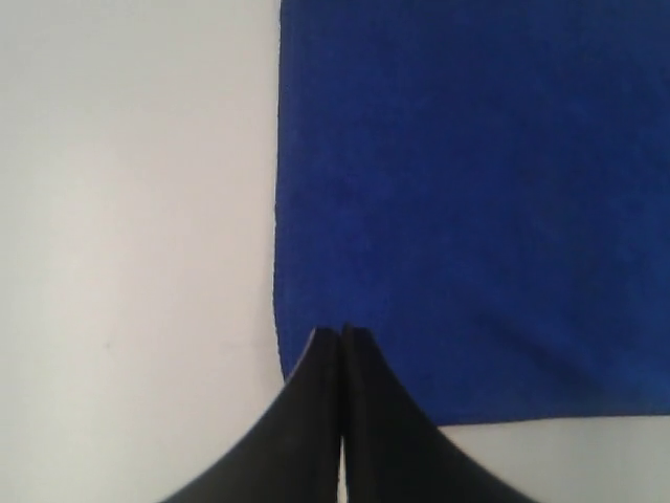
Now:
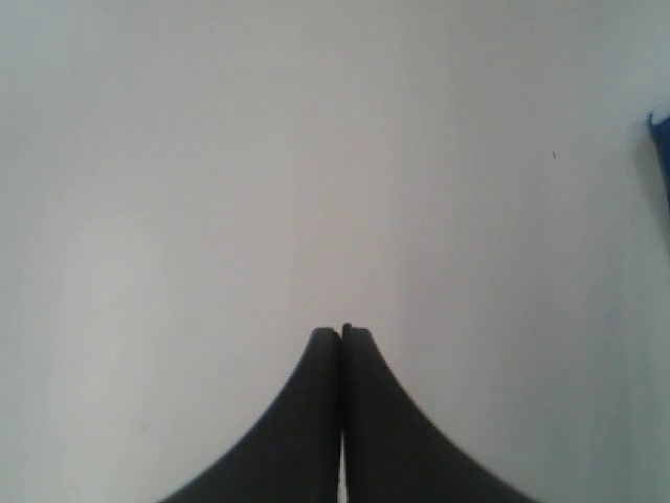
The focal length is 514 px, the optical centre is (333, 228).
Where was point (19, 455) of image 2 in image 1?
out of view
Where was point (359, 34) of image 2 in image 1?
out of view
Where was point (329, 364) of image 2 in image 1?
on the gripper
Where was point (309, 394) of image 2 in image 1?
on the gripper
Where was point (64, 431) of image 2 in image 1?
[23, 352]
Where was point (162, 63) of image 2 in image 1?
out of view
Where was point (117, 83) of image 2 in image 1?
out of view
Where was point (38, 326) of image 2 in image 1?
out of view
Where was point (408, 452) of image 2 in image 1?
on the gripper
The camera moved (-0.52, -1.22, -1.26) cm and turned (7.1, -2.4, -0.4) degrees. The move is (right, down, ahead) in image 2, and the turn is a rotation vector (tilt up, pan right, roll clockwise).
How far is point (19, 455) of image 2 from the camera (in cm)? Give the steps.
Same point in image 1: out of view, so can't triangulate
Depth by eye ~ 25.9 cm
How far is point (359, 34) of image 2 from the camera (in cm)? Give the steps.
Same point in image 1: out of view, so can't triangulate
Depth by eye ~ 32.6 cm
